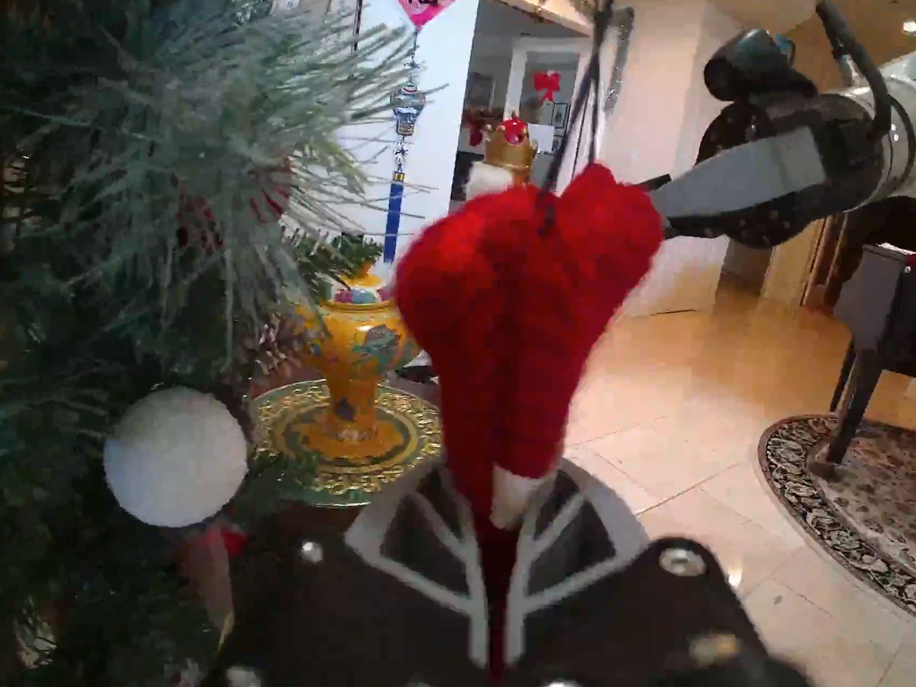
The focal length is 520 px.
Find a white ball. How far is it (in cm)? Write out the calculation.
Position in the image: (176, 449)
Endpoints: (124, 509), (225, 407)
Size in pixels = √((225 − 124)² + (509 − 407)²) = 144 px
Actual size ≈ 6.7 cm
Depth = focal length × actual size / size in pixels = 520 × 6.7 / 144 = 24.2 cm
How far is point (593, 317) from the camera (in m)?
0.089
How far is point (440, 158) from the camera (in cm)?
195.6
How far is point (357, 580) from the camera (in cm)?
7.5
